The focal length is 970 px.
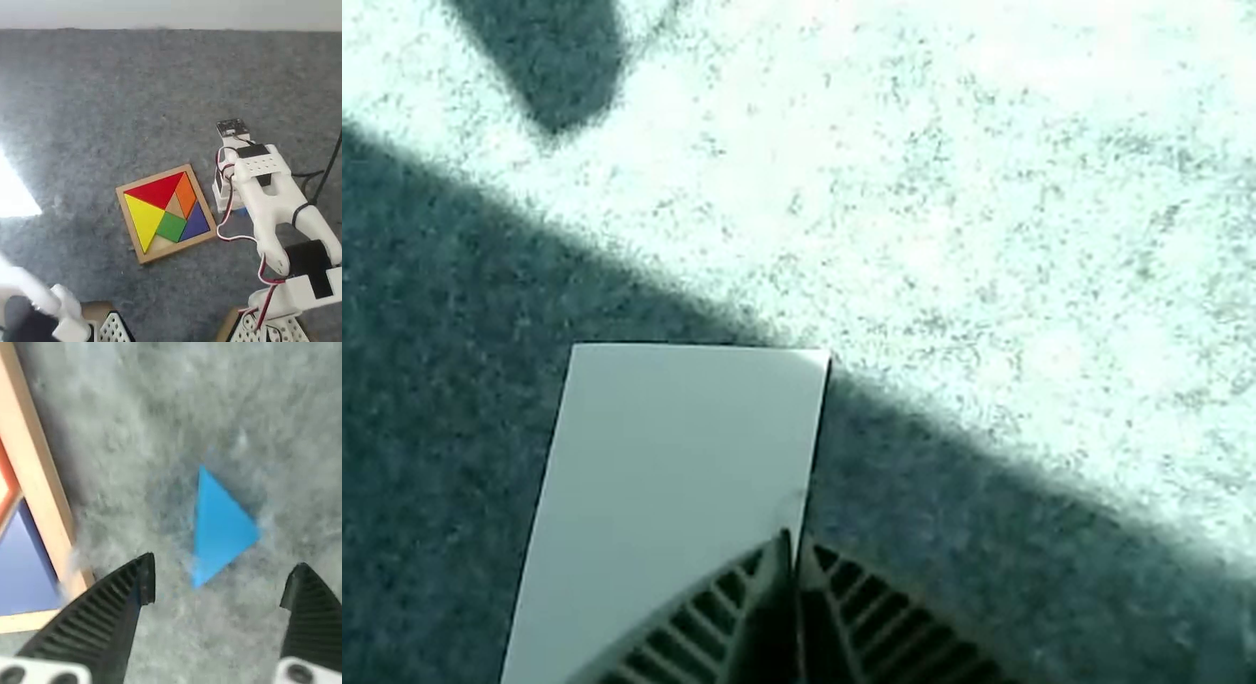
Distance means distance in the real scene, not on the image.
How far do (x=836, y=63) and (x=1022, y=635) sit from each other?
134 millimetres

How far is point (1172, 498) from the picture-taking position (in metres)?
0.165

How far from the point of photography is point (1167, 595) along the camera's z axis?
161mm

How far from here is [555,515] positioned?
22.1 centimetres

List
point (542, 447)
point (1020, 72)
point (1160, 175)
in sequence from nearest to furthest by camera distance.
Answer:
point (1160, 175) → point (1020, 72) → point (542, 447)

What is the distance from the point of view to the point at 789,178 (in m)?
0.223

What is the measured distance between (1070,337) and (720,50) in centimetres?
11.7

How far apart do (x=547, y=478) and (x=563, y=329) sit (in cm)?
3.7

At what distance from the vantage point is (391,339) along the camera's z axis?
0.263 metres

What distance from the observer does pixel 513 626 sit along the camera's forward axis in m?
0.216

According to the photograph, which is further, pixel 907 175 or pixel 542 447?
pixel 542 447

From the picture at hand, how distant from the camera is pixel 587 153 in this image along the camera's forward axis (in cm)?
25.4

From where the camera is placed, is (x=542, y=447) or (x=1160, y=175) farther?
(x=542, y=447)

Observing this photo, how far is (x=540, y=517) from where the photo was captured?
223mm

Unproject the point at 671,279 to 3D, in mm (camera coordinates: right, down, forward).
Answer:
(-29, -14, 229)

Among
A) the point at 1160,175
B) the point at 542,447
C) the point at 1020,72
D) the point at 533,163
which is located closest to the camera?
the point at 1160,175

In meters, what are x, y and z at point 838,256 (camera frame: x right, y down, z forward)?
(0.009, -0.018, 0.211)

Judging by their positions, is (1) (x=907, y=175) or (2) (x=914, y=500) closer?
(2) (x=914, y=500)

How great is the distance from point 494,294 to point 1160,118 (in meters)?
0.164

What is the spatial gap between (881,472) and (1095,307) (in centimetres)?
5.3

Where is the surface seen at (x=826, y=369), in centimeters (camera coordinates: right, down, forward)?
(0.6, 0.6, 20.3)

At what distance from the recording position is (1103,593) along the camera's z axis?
16.5 cm

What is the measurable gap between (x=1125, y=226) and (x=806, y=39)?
0.092 metres
